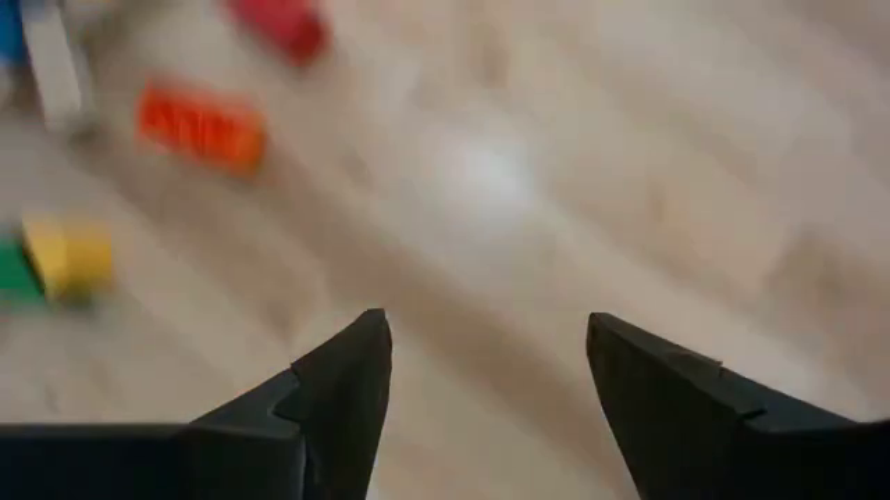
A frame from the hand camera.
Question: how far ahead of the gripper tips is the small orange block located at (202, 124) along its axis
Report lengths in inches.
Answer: about 6.5in

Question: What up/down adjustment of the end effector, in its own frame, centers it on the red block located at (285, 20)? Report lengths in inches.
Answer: 3.5in up

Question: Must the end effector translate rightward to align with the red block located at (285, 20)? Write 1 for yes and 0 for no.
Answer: 0

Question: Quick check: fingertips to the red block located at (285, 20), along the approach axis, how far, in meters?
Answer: about 0.173m

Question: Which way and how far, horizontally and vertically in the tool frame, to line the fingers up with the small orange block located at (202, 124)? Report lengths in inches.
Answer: 5.9in to the left; 1.4in up

